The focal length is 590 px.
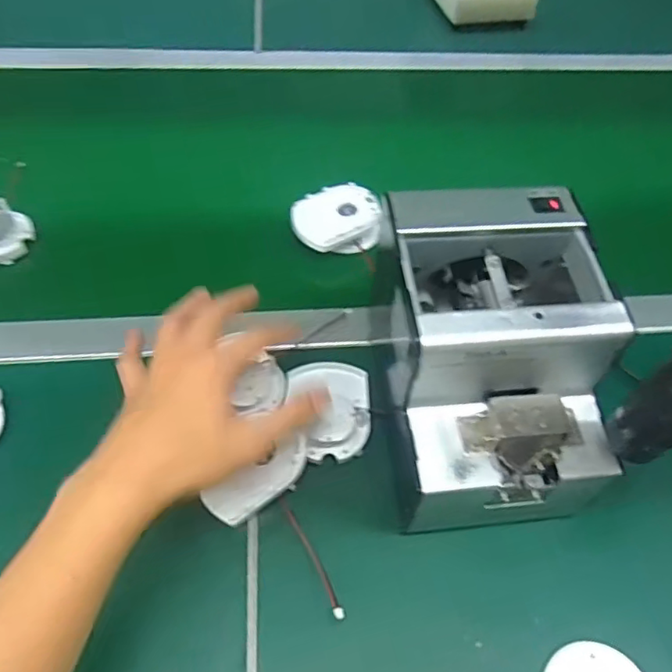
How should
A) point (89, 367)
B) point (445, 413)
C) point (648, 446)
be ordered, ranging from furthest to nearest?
point (89, 367)
point (445, 413)
point (648, 446)

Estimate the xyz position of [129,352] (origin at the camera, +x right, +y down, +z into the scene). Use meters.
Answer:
(-0.140, 0.011, 0.407)

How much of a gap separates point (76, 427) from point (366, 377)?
0.740 ft

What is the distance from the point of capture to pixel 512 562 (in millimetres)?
487

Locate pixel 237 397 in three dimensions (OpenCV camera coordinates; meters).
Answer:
(-0.070, 0.044, 0.430)

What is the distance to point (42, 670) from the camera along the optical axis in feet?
0.92

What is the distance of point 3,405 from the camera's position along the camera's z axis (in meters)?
0.44

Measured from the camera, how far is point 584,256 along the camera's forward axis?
0.35 meters

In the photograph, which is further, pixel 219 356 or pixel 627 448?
pixel 219 356

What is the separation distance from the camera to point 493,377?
36.3 cm

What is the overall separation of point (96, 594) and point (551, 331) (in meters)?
0.27

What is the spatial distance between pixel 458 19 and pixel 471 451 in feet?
2.35

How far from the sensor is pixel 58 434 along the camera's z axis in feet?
1.49

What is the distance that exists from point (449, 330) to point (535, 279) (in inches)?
4.76

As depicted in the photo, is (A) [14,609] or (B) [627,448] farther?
(B) [627,448]

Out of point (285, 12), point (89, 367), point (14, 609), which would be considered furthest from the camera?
point (285, 12)

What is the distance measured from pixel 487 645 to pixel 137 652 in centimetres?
28.6

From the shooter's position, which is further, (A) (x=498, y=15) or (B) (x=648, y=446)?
(A) (x=498, y=15)

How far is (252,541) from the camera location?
38.9cm

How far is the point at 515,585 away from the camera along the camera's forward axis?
1.592 ft

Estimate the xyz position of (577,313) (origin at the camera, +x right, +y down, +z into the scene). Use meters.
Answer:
(0.134, -0.012, 0.320)

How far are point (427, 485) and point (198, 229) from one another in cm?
52.3

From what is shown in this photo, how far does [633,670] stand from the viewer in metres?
0.34
